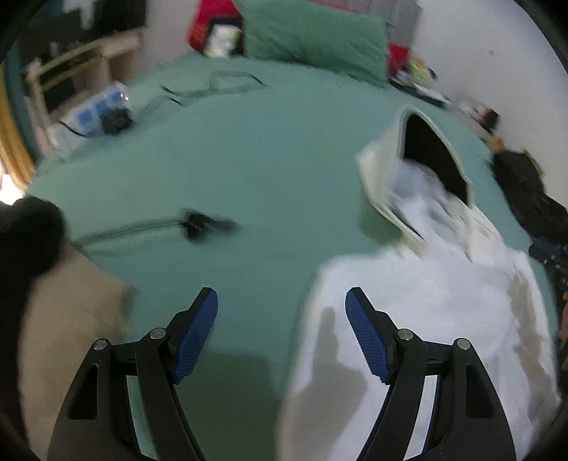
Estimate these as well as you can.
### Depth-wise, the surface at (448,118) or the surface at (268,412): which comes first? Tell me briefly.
The surface at (268,412).

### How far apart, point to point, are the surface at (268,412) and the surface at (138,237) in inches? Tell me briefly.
approx 7.1 inches

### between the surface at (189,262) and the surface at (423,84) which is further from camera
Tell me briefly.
The surface at (423,84).

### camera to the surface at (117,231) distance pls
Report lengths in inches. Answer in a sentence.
That's 6.8 inches.

